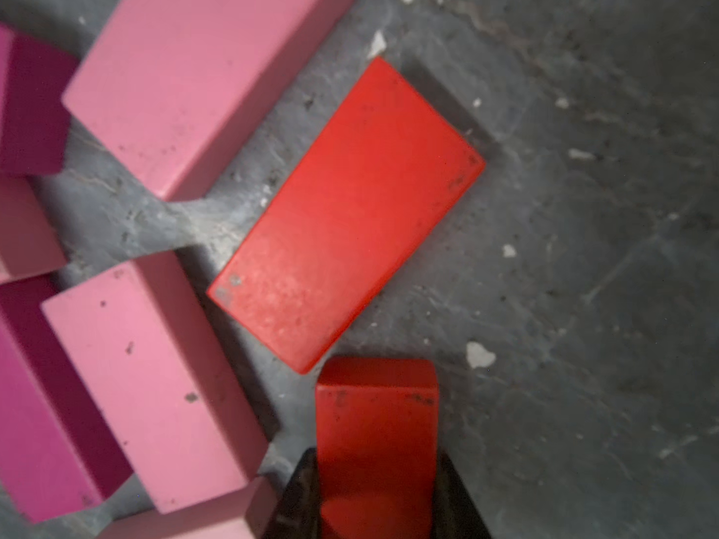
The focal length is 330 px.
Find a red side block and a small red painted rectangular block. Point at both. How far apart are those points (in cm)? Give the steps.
Red side block: at (377, 396), depth ≈ 8.1 cm
Small red painted rectangular block: at (387, 169), depth ≈ 7.0 cm
Offset across the image ≈ 4.8 cm
Depth offset = 8.1 − 7.0 = 1.1 cm
Distance = √(offset across the image² + depth offset²) = √(4.8² + 1.1²) = 4.9 cm
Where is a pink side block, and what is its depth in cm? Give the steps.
Pixel: (128, 322)
Edge pixels: (104, 273), (215, 497)
Span in the image = √((215 − 104)² + (497 − 273)²) = 250 px
True span ≈ 6.2 cm
Distance = focal length × true span / span in the image = 330 × 6.2 / 250 = 8.2 cm
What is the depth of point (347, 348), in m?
0.095
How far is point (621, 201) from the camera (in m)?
0.081
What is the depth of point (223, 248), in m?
0.091
